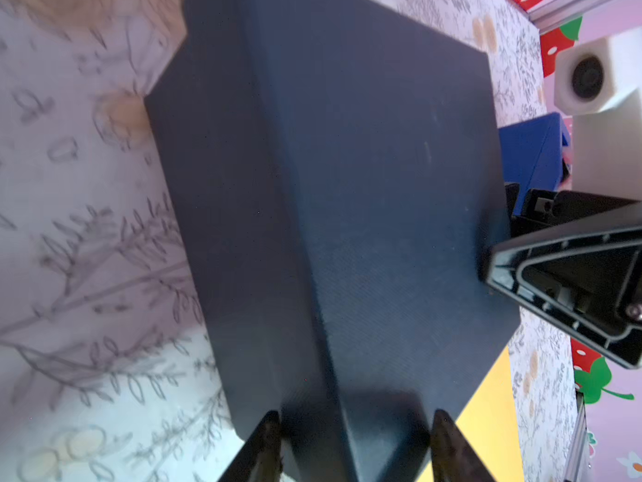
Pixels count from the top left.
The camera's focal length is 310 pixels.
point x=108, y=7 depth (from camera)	11.2 centimetres
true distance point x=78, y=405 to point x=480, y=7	43.6 centimetres
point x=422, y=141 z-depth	10.2 centimetres
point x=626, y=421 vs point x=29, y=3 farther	point x=626, y=421
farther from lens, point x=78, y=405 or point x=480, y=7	point x=480, y=7
